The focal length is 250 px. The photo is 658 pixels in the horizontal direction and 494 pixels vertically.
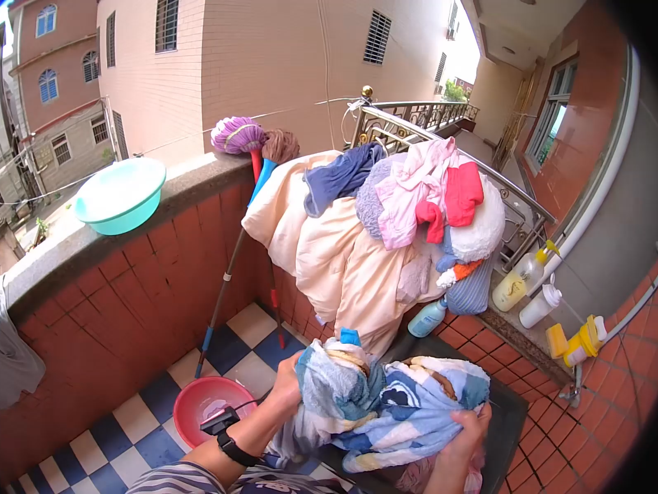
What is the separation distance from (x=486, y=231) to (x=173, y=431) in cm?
158.7

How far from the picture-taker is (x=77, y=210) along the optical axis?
0.462m

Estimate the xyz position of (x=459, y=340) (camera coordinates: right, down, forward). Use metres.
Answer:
(0.480, 0.333, 0.780)

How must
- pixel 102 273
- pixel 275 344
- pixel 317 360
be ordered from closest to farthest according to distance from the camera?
pixel 317 360 < pixel 102 273 < pixel 275 344

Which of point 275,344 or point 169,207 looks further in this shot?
point 275,344

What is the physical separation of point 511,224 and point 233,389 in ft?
6.954

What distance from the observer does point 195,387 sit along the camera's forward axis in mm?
965

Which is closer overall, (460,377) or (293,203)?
(460,377)

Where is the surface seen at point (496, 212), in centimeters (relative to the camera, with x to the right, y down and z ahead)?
(43.5, -8.5, 54.0)

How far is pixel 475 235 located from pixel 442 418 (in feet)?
1.364

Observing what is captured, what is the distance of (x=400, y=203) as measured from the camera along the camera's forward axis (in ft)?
1.886

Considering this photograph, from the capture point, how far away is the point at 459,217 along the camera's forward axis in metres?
0.513

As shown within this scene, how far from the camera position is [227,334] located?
1358mm

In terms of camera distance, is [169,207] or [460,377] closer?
[460,377]

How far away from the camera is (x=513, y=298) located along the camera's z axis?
0.579 metres

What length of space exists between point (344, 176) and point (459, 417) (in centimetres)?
67.7

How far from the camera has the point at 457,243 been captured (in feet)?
1.797

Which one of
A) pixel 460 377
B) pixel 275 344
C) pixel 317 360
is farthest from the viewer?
pixel 275 344

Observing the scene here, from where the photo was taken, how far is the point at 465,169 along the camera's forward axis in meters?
0.557

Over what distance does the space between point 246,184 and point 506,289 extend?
3.237ft

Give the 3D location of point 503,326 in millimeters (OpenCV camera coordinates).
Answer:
(570, 252, 641)

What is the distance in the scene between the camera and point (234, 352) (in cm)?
132.4

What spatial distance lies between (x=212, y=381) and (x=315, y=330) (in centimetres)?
64.5
